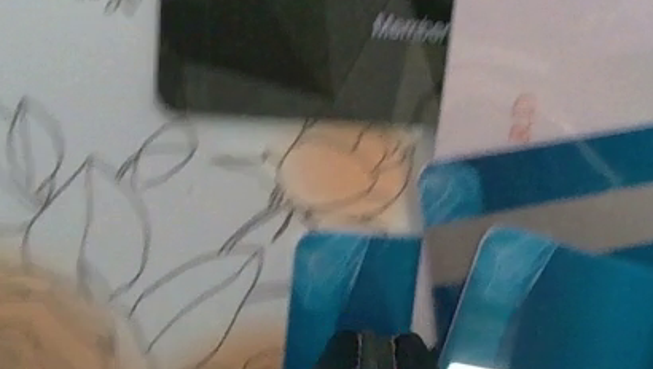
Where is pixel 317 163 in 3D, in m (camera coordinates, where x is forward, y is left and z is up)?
(0.095, 0.001, 0.003)

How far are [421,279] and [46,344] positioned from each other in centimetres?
5.1

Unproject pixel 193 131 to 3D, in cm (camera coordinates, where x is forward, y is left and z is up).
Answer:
(9.2, 1.7, 0.7)

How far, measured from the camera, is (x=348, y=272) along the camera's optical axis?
9.8cm

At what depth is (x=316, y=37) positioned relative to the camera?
0.091 meters

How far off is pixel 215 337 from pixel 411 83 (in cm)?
4.4

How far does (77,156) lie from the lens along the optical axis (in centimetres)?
9.1

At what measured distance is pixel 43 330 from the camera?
9.4 cm

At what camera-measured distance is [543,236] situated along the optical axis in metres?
0.099

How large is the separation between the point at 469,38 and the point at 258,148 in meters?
0.032

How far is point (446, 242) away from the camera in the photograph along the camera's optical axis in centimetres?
9.7

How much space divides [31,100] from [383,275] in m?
0.052

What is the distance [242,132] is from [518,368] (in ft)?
0.171

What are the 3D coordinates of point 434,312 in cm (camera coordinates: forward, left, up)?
(9.9, -1.5, -1.8)

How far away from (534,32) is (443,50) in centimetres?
1.3

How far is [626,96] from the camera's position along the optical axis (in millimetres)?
96

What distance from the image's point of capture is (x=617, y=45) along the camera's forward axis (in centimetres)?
9.5

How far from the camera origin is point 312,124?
3.71 inches
